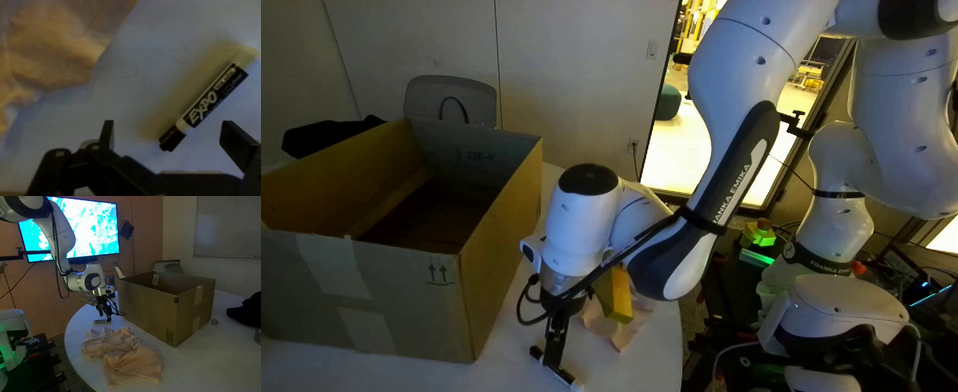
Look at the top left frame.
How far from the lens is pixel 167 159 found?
0.727ft

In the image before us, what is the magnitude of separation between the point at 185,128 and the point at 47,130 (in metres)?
0.140

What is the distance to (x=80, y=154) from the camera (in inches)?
4.54

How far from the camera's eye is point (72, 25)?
0.521ft

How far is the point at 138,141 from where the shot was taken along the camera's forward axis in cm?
21.2

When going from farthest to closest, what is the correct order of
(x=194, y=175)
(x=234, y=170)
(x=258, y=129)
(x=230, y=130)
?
(x=234, y=170) → (x=258, y=129) → (x=230, y=130) → (x=194, y=175)

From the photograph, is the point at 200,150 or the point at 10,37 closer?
the point at 10,37

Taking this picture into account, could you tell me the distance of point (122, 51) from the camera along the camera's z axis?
0.574ft

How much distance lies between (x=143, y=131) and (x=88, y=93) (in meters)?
0.068

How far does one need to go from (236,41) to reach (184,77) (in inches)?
2.03

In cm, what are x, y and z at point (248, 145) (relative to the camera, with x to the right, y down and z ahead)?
(7.4, 3.0, 12.5)

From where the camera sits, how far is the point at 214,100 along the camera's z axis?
17.4 centimetres

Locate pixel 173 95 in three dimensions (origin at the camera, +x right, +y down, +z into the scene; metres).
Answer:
(0.041, -0.003, 0.190)

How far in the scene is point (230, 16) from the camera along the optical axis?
0.532 ft

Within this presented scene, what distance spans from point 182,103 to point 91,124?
9.4 centimetres

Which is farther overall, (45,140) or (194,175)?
(45,140)

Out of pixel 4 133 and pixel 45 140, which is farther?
pixel 45 140

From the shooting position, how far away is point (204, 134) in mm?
207

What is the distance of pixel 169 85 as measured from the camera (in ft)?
0.612

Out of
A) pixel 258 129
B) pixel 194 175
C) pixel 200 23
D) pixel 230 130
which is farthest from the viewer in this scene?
pixel 258 129

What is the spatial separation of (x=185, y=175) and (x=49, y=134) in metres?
0.160

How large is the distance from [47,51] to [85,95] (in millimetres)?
52

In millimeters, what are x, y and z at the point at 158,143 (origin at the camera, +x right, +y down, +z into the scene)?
(30, 49, 213)
